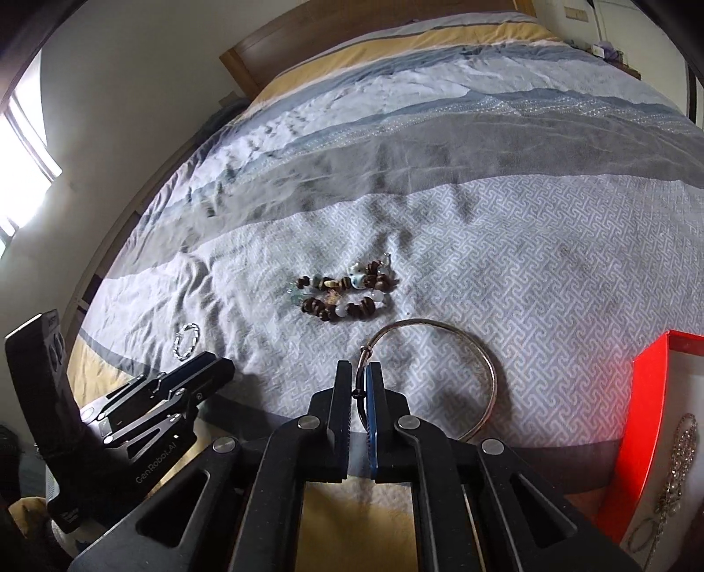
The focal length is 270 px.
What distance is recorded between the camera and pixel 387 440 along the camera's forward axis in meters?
0.071

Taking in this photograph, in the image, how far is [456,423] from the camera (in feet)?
0.373

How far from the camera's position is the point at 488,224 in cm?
16.1

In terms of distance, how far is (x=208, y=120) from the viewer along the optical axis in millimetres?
1444

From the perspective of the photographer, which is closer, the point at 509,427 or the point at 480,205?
the point at 509,427

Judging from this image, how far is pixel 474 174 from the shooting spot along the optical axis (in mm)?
189

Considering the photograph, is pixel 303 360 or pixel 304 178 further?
pixel 304 178

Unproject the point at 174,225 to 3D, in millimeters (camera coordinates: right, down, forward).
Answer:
(-405, -165, 484)

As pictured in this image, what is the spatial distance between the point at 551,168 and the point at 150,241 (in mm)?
778

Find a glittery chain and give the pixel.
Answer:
(680, 467)

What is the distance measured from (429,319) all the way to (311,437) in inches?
3.88

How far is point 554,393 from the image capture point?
97 mm

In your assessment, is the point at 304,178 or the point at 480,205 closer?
the point at 480,205

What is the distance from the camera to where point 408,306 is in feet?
0.517

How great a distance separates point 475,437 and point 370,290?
0.361 feet

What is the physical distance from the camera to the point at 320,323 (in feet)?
0.588

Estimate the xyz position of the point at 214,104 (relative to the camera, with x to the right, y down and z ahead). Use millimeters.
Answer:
(-1071, -1463, 1417)

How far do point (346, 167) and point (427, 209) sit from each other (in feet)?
0.436
